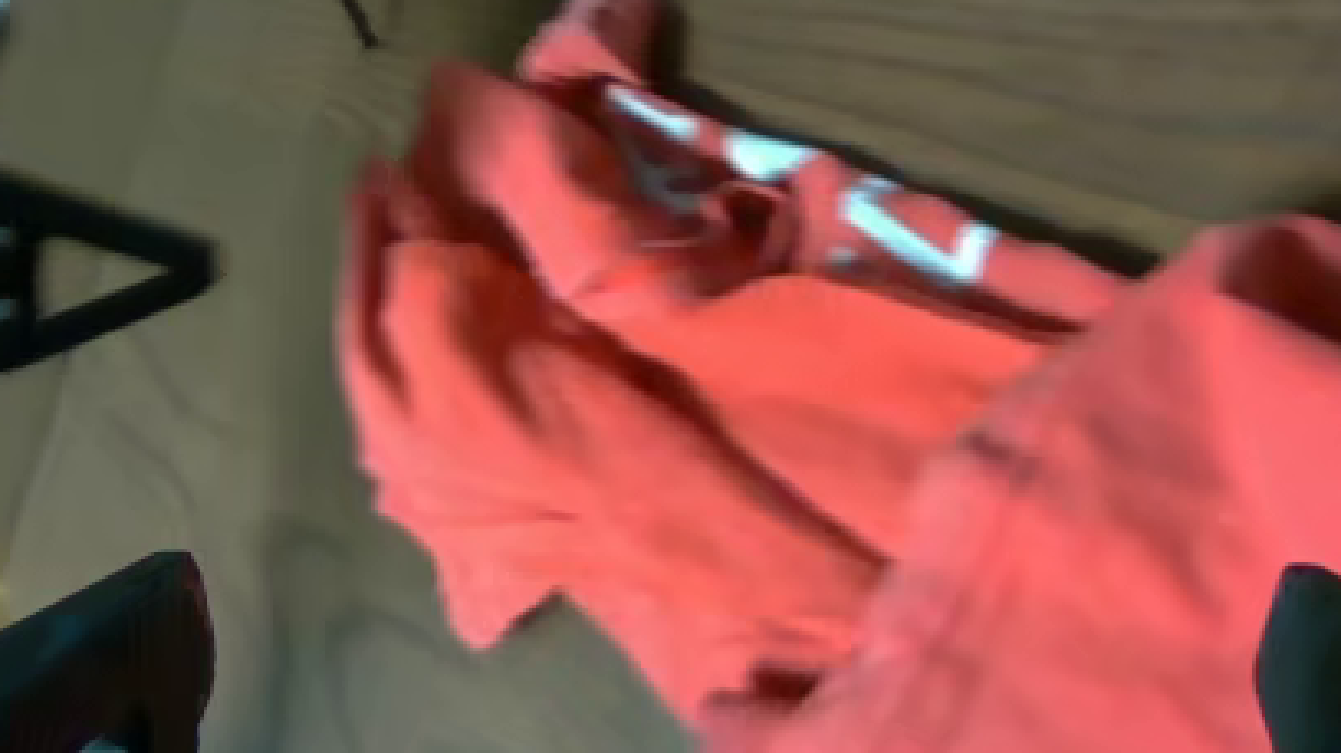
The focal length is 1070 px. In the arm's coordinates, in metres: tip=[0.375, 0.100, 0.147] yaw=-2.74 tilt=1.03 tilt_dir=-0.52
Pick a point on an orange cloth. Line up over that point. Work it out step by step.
Orange cloth: at (632, 254)
Spot straight below the gripper: (1329, 633)
Error right in the image ~ -0.159 m
Error up in the image ~ 0.101 m
Image right, in the arm's axes = (cos(yaw), sin(yaw)) = (cos(-2.74), sin(-2.74)) = (-0.920, -0.391)
Image up, in the arm's axes = (-sin(yaw), cos(yaw)) = (0.391, -0.920)
Move = error right * image right + error up * image up = -0.159 * (-0.920, -0.391) + 0.101 * (0.391, -0.920) = (0.186, -0.031) m
Target = tip + move = (0.375, 0.100) + (0.186, -0.031) = (0.561, 0.069) m
Length of the move = sqrt(0.186**2 + (-0.031)**2) = 0.189 m
Lined up to begin with (within 0.02 m)? 0.189 >= 0.02, so no
